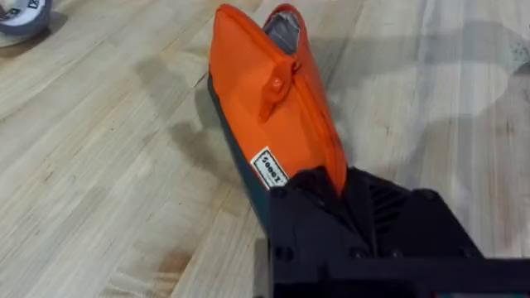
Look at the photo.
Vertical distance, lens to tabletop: 23.6 cm.
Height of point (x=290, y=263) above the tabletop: 14.1 cm.
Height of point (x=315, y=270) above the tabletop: 14.3 cm.
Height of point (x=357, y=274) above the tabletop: 15.1 cm.
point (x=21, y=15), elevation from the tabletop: 2.6 cm.
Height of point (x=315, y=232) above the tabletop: 13.4 cm.
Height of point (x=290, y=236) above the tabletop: 13.5 cm.
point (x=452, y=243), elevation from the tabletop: 13.9 cm.
